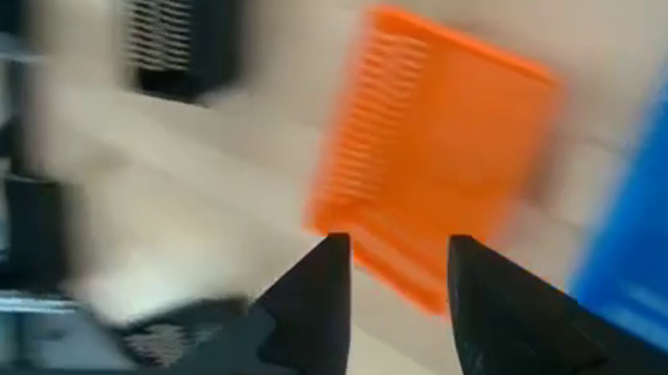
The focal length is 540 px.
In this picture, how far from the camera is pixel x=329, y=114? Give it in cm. 39.6 centimeters.
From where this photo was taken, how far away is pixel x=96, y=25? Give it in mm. 564 millimeters.
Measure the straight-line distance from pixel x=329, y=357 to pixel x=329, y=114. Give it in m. 0.339 meters.
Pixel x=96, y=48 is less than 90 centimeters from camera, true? Yes.
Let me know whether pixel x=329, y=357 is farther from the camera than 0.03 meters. Yes.
